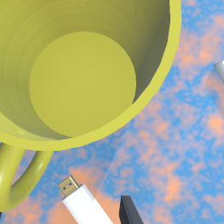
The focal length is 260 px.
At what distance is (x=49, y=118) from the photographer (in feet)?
0.568

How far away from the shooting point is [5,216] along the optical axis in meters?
0.170

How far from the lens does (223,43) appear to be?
0.183m

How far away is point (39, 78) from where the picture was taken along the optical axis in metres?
0.175

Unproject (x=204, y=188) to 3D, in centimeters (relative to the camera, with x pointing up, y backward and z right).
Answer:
(-4.8, -17.4, 5.6)

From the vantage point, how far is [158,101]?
179 mm

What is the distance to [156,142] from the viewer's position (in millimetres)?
177

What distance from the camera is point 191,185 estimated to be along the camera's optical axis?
174mm

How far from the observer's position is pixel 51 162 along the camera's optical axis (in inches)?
6.87

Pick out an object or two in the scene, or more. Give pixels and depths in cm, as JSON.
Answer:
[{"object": "mug", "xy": [51, 57], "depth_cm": 17.7}, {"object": "plug", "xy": [87, 211], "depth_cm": 16.0}]
